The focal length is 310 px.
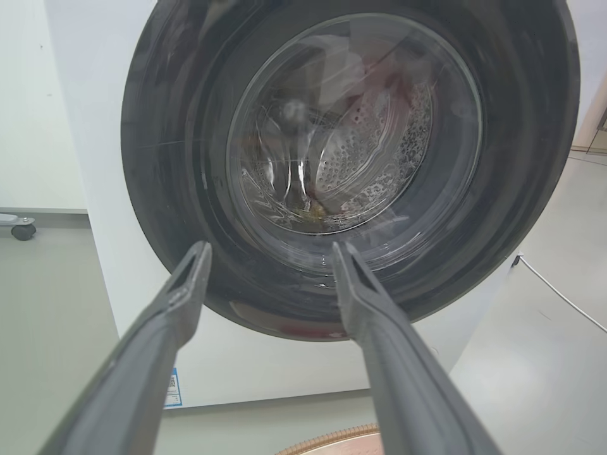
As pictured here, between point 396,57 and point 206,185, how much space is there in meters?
0.237

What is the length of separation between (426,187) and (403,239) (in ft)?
0.258

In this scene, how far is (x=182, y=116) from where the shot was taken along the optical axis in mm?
285

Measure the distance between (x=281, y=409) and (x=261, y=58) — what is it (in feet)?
1.988

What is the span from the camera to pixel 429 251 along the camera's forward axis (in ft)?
1.486

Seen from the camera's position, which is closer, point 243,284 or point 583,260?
point 243,284

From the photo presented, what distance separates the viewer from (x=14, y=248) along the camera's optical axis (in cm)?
80.5

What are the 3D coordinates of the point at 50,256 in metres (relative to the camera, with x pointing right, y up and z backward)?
(-0.732, -0.084, -0.807)

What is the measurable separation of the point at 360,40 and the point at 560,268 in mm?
1532

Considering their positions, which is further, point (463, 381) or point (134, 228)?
point (463, 381)

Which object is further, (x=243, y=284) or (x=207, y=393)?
(x=207, y=393)

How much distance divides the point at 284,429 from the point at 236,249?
404mm

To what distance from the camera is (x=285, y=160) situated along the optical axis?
38.5cm

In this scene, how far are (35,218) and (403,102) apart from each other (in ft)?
3.875

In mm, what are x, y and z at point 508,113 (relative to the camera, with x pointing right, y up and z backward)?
(222, 124, -358)

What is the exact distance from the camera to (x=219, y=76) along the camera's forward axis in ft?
0.916

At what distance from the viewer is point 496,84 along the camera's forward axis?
0.339 m

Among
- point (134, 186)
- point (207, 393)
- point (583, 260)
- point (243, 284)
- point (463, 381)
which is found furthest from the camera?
point (583, 260)

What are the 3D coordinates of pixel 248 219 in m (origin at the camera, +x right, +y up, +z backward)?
(-0.069, 0.010, -0.387)

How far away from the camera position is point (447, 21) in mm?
296

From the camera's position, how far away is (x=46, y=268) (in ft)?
2.510

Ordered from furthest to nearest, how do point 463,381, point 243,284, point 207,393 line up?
point 463,381, point 207,393, point 243,284

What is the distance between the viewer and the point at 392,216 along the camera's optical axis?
1.512ft
